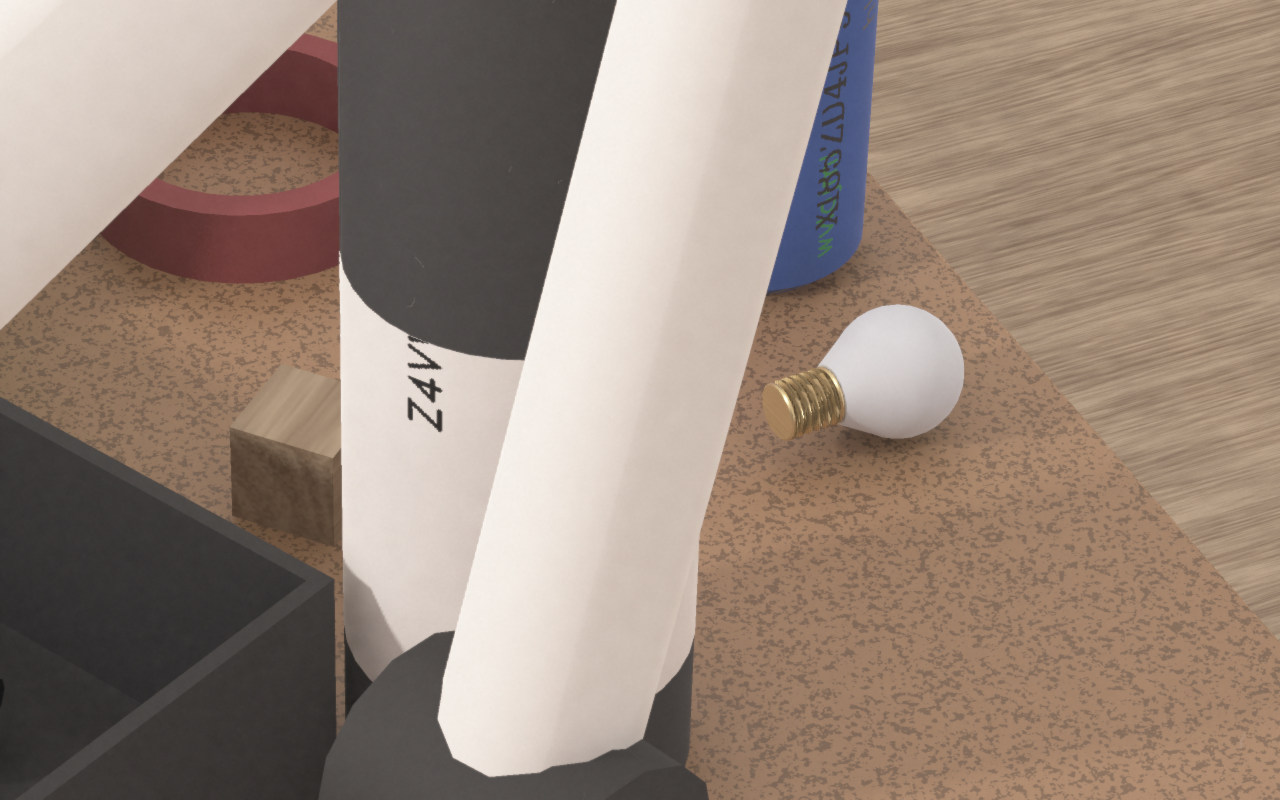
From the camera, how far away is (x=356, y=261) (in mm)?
1153

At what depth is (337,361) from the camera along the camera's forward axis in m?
1.392

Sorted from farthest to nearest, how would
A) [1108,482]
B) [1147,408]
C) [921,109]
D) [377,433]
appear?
[921,109]
[1147,408]
[1108,482]
[377,433]

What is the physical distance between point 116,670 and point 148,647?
1.8cm

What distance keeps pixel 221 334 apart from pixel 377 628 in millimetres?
209

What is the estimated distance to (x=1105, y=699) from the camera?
4.228 feet

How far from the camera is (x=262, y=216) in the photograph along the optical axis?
1.406 m

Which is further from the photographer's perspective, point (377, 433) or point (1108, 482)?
point (1108, 482)

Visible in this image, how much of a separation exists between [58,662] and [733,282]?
1.071 feet

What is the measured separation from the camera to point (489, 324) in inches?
44.70

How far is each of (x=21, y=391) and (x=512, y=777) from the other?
35.5cm

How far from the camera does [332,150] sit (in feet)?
4.831

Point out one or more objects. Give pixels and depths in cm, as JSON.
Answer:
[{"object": "bulb", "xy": [874, 379], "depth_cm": 134.8}]

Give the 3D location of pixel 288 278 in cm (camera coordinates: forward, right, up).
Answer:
(142.1, -10.0, 3.5)

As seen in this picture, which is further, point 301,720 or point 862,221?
point 862,221

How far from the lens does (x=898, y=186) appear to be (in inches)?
107.91

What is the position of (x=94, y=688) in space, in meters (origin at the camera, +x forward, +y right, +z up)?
(1.276, -0.140, -0.074)

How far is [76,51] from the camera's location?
0.822 meters
